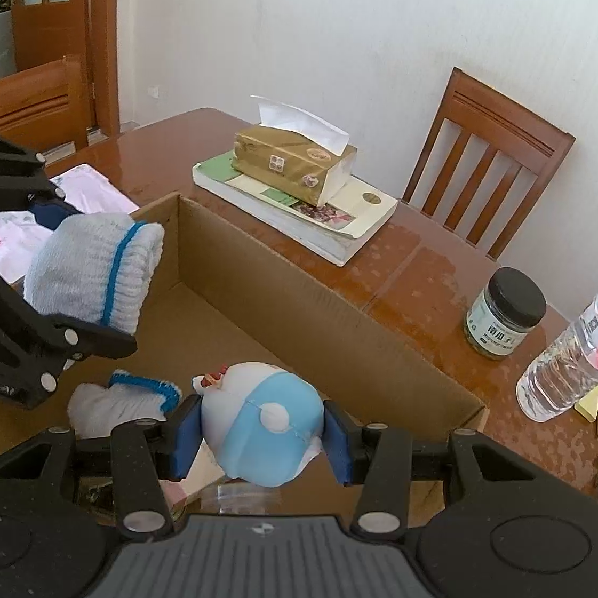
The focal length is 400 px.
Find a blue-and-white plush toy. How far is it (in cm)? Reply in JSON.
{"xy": [263, 416], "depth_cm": 11.4}
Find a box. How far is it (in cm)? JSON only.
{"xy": [280, 159], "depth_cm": 44.7}
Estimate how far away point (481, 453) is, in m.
0.08
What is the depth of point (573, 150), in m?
0.75
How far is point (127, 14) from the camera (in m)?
1.48
